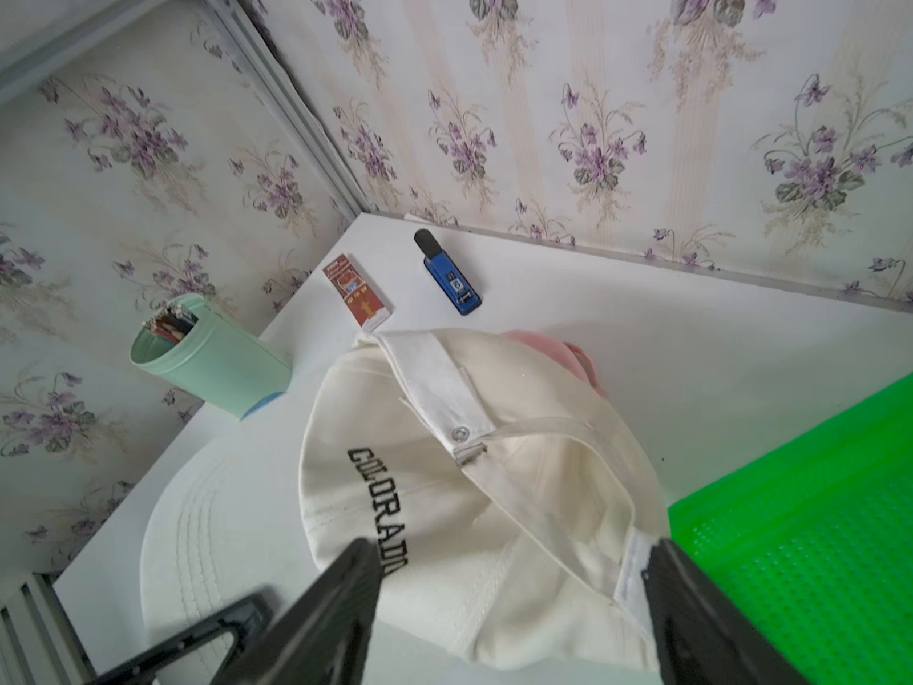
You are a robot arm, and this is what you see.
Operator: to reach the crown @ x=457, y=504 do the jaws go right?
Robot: No
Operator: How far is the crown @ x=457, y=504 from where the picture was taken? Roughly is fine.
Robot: Somewhere near 21 centimeters.
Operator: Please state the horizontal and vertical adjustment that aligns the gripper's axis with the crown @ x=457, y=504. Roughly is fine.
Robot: Move 3 centimeters to the left and 8 centimeters down.
